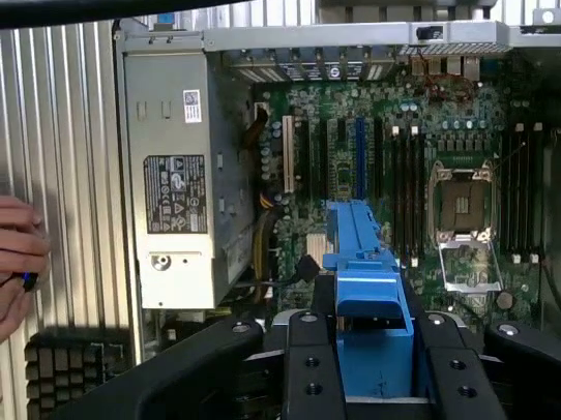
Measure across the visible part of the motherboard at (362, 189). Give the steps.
Real size: about 32.0 cm
Opposite edges: (259, 188), (540, 193)
Size in the image = sqrt((540 - 259)^2 + (193 - 188)^2) = 281 px
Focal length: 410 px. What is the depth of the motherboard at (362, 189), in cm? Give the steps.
Distance from the camera = focal length * real size / size in the image = 410 * 32.0 / 281 = 46.7 cm
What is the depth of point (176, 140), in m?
0.323
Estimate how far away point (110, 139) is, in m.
0.497
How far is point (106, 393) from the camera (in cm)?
7.7
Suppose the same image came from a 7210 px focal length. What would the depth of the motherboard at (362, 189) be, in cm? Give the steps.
Distance from the camera = focal length * real size / size in the image = 7210 * 32.0 / 281 = 821.1 cm
